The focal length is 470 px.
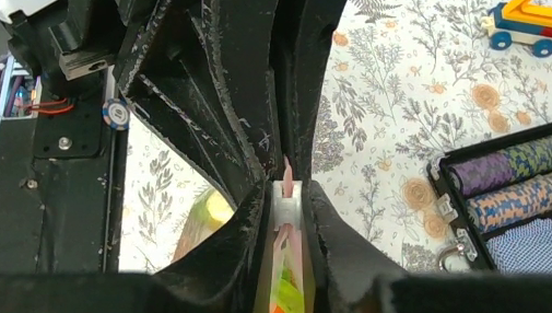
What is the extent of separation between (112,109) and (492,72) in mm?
503

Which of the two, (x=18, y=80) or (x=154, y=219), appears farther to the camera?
(x=18, y=80)

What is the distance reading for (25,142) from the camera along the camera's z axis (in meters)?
0.529

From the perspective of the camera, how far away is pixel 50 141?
528 mm

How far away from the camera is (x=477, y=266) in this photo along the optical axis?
1.632 ft

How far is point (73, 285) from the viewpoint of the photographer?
0.035 metres

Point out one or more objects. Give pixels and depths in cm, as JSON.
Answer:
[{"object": "pink zipper", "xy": [289, 176], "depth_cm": 15.5}]

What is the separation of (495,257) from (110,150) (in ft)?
1.439

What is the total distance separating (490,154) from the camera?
0.539 metres

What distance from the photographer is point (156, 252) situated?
49.9cm

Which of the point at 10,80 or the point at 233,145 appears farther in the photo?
the point at 10,80

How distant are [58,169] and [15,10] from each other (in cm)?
17.9

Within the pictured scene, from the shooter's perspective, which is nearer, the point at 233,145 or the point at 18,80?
the point at 233,145

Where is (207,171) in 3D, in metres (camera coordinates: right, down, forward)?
(-0.025, 0.005, 0.175)

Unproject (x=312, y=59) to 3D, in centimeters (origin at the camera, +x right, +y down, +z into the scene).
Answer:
(1.1, -2.9, 14.2)

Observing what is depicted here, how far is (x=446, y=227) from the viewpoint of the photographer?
1.772ft

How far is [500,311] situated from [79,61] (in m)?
0.155

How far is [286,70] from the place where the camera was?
0.139 metres
